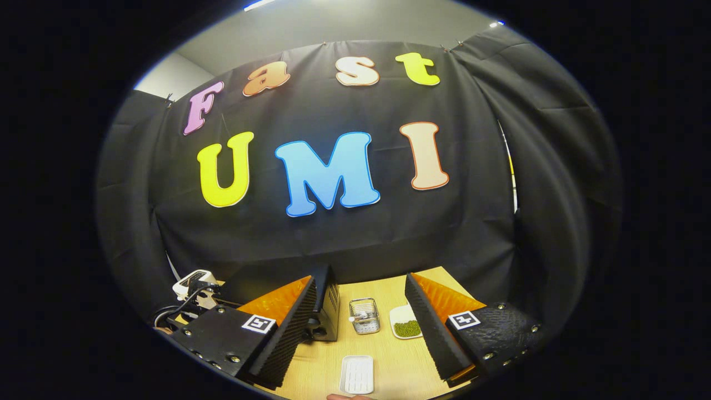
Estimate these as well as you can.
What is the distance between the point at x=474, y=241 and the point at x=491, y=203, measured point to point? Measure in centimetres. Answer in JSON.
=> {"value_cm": 21.6}
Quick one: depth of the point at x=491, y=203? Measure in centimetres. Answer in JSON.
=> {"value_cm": 63.8}
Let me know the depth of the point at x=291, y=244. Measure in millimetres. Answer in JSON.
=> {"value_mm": 649}
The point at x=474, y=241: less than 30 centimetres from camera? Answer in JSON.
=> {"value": false}
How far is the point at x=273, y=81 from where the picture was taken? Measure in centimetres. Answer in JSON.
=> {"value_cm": 52.9}
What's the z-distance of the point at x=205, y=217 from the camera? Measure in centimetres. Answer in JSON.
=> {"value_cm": 58.1}
